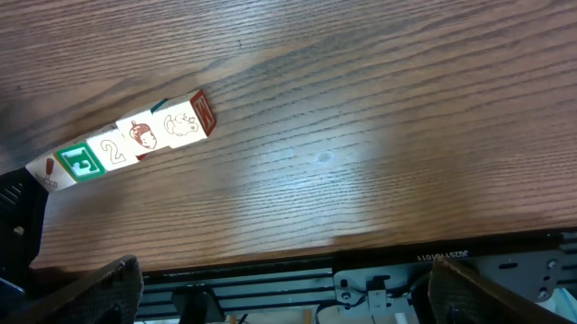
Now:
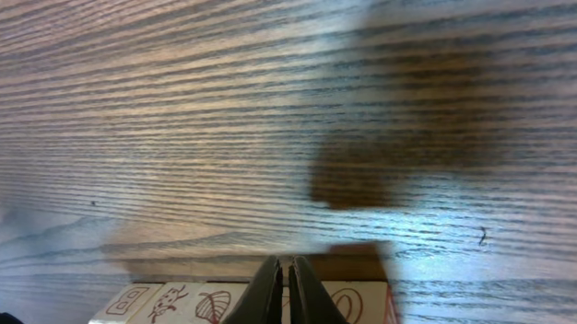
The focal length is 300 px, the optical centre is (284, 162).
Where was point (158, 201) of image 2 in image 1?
[71, 71]
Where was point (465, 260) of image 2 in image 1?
[237, 59]
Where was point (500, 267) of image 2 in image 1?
[251, 59]
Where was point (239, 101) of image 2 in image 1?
out of view
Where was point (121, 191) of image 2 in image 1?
[42, 71]
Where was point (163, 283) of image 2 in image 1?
[86, 136]
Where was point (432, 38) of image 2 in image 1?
out of view
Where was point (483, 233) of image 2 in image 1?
[239, 42]
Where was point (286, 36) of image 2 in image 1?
out of view
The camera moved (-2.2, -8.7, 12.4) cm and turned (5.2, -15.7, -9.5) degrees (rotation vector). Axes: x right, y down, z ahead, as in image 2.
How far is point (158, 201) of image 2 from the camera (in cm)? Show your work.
Same point in image 1: (71, 71)
Lens distortion: small
With the camera's turn undone = (71, 71) rotated by (-5.2, 15.7, 9.5) degrees = (192, 87)
Parallax in y = 87 - 201 = -114 px
Pixels from centre = 87 - 162 = -75 px
Depth = (focal length × move down - pixels from centre × move ahead) / parallax = (300 × (-8.7) - (-75) × 12.4) / (-114) = (-2610 - (-930)) / (-114) = -1680 / (-114) = 14.7 cm
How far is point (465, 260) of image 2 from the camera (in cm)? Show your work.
Same point in image 1: (237, 59)
Lens distortion: small
With the camera's turn undone = (237, 59) rotated by (-5.2, 15.7, 9.5) degrees = (335, 89)
Parallax in y = 89 - 260 = -171 px
Pixels from centre = 89 - 162 = -73 px
Depth = (focal length × move down - pixels from centre × move ahead) / parallax = (300 × (-8.7) - (-73) × 12.4) / (-171) = (-2610 - (-905.2)) / (-171) = -1704.8 / (-171) = 10.0 cm
